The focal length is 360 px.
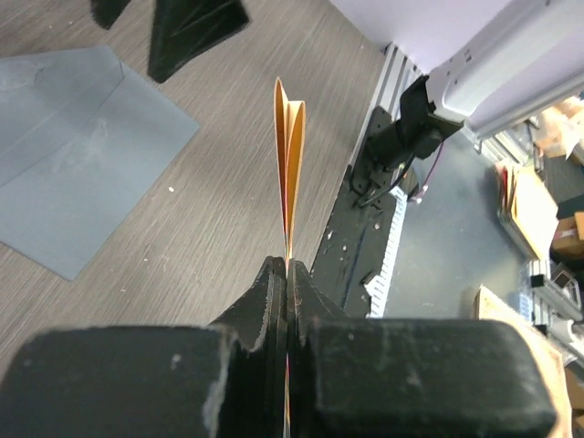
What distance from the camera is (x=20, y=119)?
1.051ft

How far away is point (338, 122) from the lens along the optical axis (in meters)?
0.567

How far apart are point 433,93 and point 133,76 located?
362mm

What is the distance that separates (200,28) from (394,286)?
1.359ft

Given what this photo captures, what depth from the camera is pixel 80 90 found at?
1.175ft

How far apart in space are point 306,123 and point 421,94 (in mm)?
165

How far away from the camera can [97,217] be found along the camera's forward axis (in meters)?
0.330

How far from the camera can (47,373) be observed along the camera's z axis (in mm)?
31

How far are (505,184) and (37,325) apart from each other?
0.830 metres

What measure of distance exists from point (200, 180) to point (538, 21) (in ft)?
1.216

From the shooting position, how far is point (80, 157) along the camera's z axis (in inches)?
13.32

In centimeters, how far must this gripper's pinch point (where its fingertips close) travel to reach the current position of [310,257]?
30.6

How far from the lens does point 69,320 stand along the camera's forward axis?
294 millimetres

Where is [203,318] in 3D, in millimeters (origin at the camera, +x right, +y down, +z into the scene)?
(-89, 96, 355)

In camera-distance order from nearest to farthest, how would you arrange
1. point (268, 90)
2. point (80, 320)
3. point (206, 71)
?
point (80, 320)
point (206, 71)
point (268, 90)

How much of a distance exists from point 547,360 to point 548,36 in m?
0.561

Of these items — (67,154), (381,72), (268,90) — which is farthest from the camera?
(381,72)

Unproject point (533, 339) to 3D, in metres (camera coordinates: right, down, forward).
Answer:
(0.431, 0.213, 0.635)

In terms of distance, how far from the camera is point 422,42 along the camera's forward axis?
0.729m

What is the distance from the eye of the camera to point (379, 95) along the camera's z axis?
65.8 centimetres

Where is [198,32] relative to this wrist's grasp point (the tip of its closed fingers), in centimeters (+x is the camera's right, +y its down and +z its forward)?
(-6.0, -14.6, 9.1)

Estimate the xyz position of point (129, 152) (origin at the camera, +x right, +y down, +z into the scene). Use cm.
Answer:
(-16.8, -7.0, 36.6)

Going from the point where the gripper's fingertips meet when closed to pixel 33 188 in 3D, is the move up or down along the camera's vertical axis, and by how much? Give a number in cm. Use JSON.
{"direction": "up", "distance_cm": 4.7}

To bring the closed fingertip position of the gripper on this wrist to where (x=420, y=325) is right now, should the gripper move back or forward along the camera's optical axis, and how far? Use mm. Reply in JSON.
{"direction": "back", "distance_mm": 115}

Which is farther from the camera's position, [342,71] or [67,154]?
[342,71]

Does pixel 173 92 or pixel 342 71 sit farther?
pixel 342 71

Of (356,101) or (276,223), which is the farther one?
(356,101)
